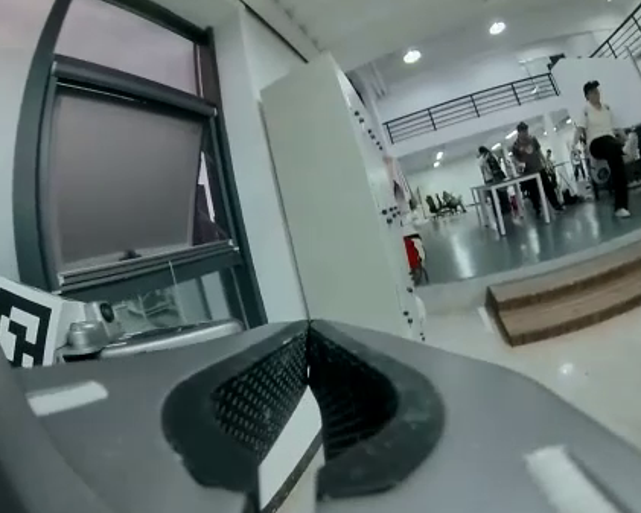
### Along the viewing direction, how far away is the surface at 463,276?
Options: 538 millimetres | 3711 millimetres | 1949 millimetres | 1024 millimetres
1949 millimetres

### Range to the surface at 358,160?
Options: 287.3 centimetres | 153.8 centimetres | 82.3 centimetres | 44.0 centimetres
82.3 centimetres

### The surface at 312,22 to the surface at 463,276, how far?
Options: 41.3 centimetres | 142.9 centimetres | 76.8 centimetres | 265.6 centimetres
265.6 centimetres

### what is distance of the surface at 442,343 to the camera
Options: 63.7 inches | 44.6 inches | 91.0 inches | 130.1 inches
63.7 inches

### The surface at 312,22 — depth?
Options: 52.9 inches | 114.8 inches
52.9 inches

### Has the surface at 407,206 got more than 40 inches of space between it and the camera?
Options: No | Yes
Yes

